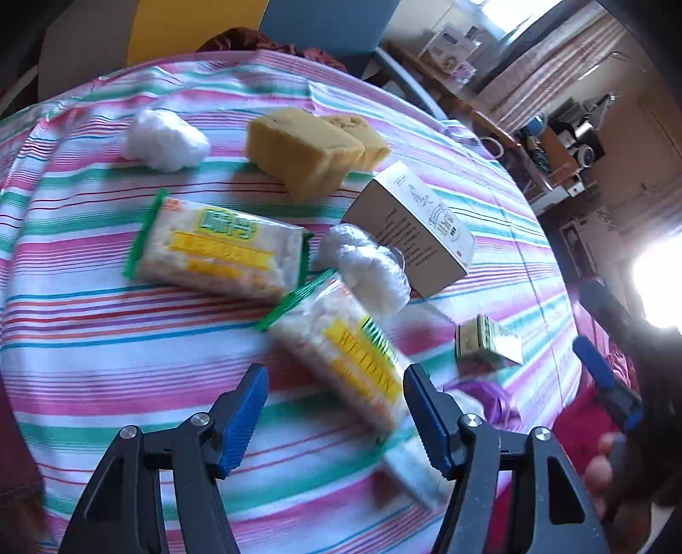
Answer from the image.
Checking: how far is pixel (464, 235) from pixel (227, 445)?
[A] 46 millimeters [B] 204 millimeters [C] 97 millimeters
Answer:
[B]
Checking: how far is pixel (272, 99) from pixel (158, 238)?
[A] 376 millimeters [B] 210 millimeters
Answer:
[B]
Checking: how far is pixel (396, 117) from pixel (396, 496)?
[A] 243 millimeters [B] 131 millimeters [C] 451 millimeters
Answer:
[C]
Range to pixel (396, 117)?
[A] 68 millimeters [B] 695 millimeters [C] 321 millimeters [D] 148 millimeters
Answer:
[C]
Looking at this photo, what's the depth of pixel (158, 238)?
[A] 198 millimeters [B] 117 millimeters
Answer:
[B]
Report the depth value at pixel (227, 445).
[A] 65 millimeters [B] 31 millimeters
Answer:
[A]
